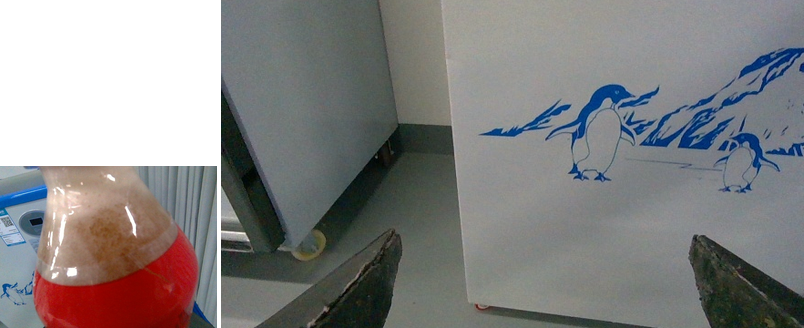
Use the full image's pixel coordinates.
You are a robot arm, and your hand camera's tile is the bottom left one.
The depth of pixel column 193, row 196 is 42.4 cm.
